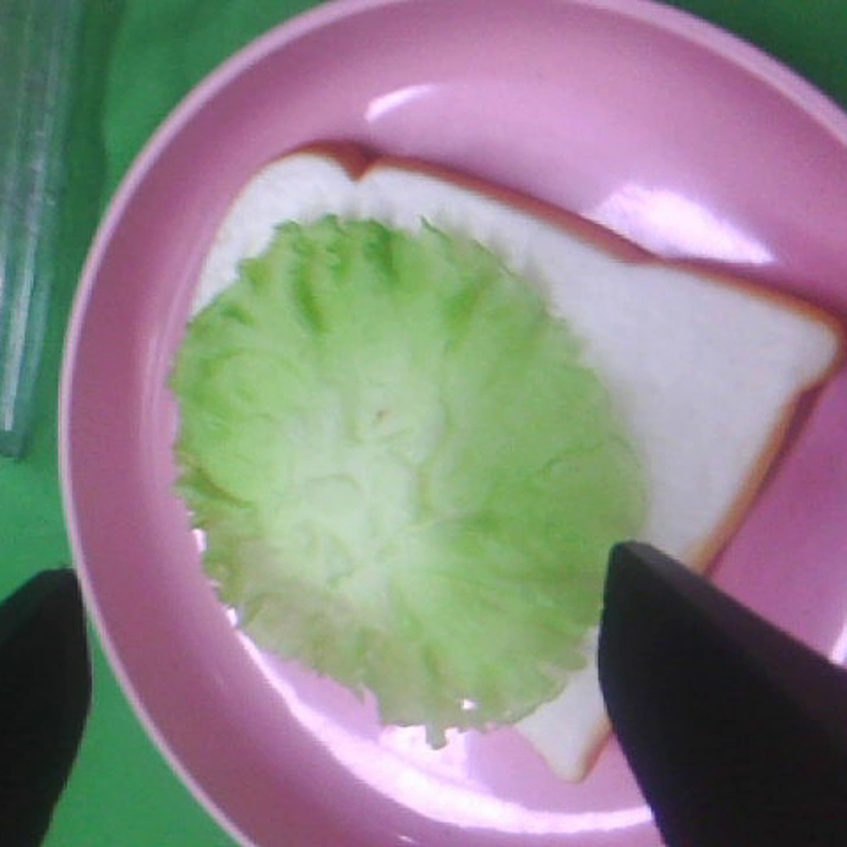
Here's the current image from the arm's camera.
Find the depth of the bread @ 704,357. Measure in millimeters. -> Approx. 160 mm.
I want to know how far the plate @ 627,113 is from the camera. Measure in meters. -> Approx. 0.174 m.
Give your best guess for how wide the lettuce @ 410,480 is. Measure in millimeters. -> Approx. 111 mm.
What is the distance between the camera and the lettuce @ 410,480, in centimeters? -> Approx. 18.9 cm.
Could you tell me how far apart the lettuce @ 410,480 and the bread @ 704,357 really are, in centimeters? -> Approx. 6.3 cm.
